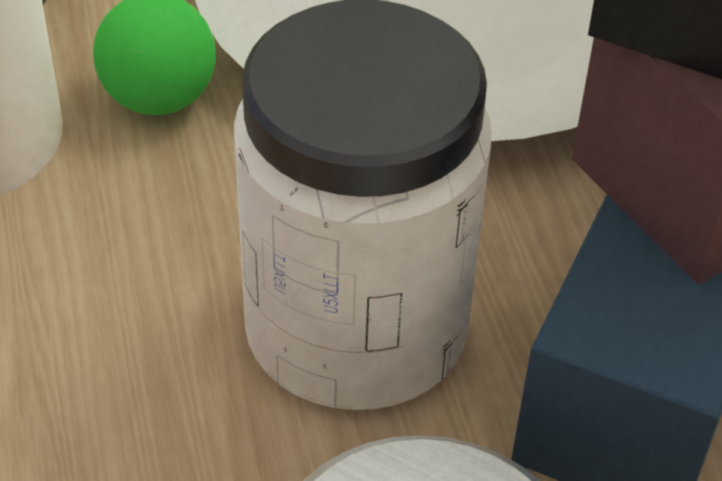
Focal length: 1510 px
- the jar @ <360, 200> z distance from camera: 38.7 centimeters
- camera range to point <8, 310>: 48.0 centimeters
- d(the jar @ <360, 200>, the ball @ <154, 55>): 14.9 centimeters
